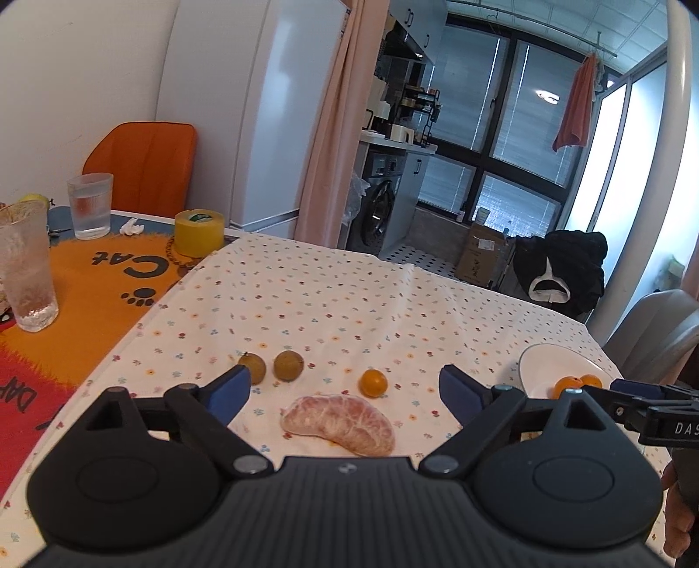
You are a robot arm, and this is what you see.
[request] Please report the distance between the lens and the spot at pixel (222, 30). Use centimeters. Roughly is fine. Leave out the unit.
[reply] 71
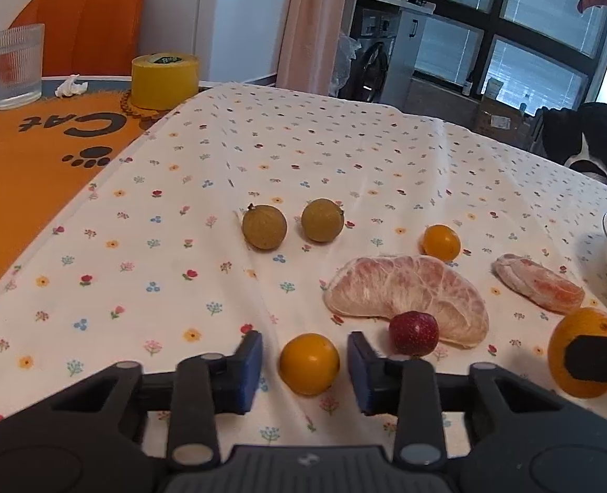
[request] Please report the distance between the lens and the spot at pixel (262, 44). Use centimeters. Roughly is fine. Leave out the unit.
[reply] 98
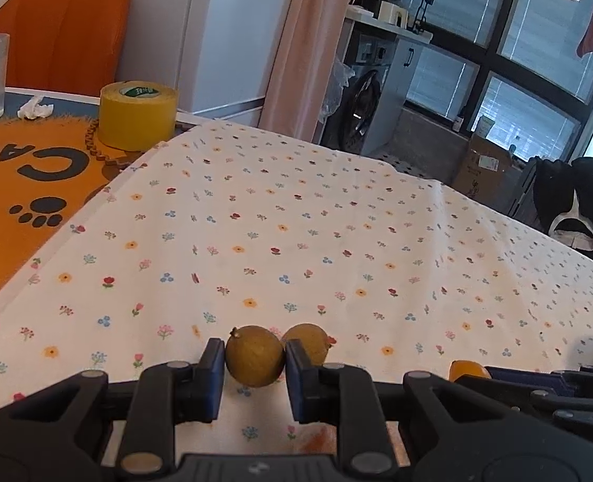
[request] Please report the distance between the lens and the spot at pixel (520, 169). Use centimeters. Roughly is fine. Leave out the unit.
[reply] 223
